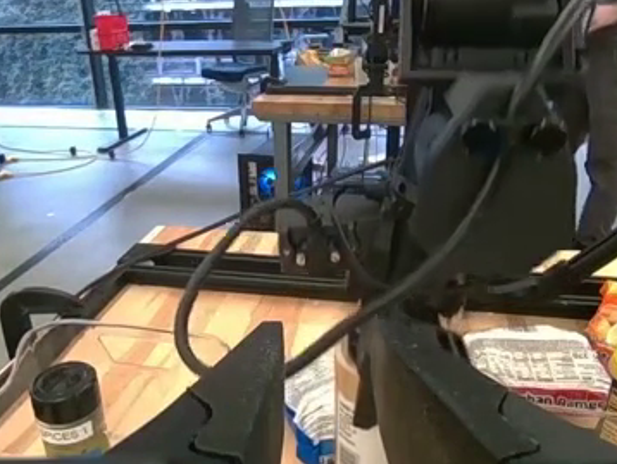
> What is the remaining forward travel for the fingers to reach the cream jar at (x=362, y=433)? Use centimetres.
Around 20.2cm to go.
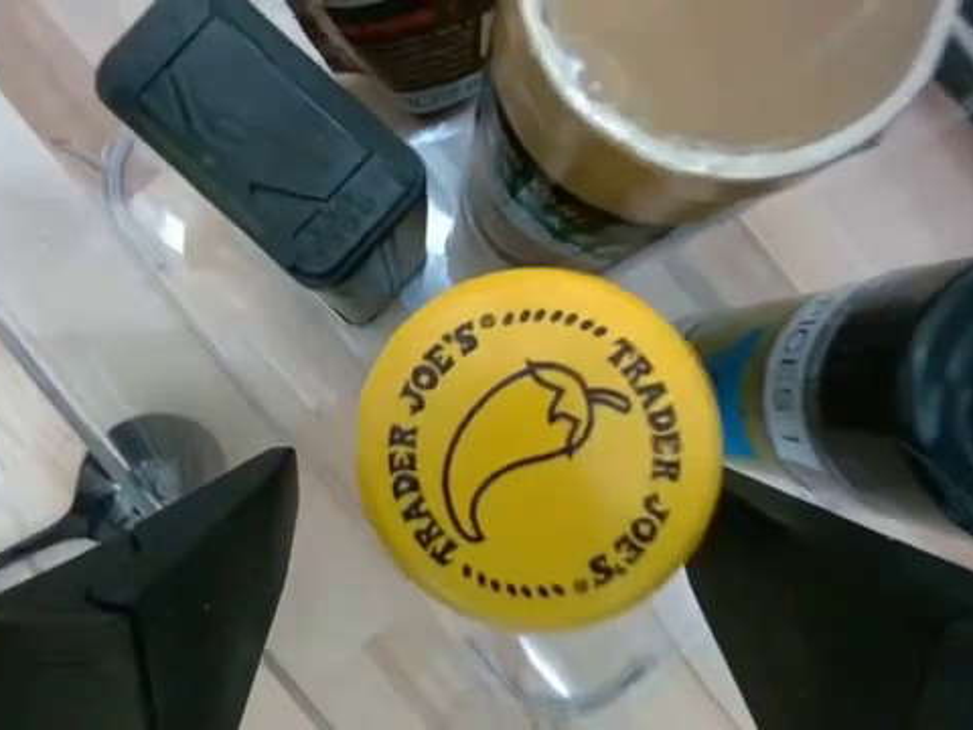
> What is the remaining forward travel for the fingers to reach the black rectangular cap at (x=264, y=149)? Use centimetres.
Around 2.3cm to go.
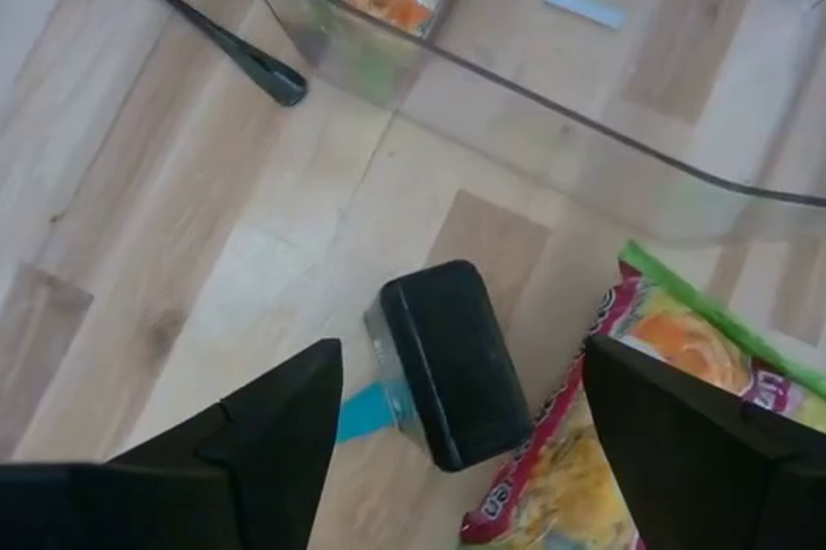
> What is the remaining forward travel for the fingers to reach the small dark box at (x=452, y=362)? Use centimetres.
Around 3.3cm to go.
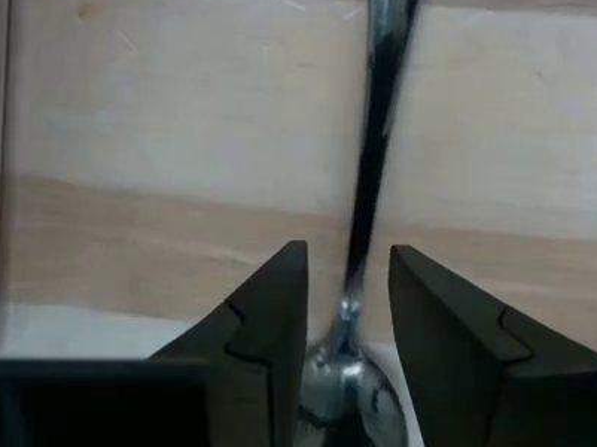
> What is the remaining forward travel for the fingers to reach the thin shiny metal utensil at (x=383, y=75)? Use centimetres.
Around 2.4cm to go.
